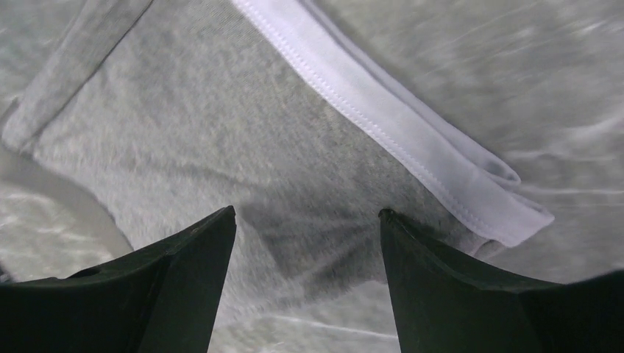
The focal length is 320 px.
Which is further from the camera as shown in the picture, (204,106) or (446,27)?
(204,106)

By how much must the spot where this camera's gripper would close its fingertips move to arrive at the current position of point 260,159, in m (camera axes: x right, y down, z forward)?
(-0.022, -0.026, 0.005)

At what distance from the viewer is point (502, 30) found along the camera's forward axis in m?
0.11

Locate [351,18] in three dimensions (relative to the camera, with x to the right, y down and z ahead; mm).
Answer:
(13, -59, 120)

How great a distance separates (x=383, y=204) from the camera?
146 mm

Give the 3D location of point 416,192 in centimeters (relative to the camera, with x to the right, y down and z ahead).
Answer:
(4.3, 0.8, 13.9)

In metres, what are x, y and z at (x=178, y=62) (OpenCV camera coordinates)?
(-0.064, -0.052, 0.146)

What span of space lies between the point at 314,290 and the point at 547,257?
0.379ft

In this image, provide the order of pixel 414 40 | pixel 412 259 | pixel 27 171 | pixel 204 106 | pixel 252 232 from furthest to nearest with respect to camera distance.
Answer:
pixel 27 171 → pixel 252 232 → pixel 204 106 → pixel 414 40 → pixel 412 259

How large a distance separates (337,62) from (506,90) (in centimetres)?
6.4

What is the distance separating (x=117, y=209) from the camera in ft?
0.66

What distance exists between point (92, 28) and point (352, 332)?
0.704 feet

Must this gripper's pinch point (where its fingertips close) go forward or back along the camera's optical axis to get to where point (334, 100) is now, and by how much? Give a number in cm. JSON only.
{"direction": "back", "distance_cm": 1.9}

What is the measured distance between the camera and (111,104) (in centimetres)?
16.7

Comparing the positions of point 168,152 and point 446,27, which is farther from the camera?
point 168,152

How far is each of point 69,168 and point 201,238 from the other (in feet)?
0.49

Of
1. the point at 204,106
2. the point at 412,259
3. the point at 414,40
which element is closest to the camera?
the point at 412,259

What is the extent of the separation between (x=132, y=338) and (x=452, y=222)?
4.85 inches

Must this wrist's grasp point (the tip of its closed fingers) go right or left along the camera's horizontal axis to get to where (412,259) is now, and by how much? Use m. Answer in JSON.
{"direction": "right", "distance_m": 0.035}

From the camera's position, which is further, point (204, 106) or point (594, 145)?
point (204, 106)

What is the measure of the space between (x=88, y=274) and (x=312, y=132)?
94 mm

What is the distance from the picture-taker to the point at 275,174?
155 millimetres

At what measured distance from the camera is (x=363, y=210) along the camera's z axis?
15.0 cm

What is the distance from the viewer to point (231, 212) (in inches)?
5.81

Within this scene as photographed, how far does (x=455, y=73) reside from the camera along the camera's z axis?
0.12m

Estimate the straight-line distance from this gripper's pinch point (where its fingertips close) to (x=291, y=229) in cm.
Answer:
1.9

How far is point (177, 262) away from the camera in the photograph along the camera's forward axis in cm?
9.1
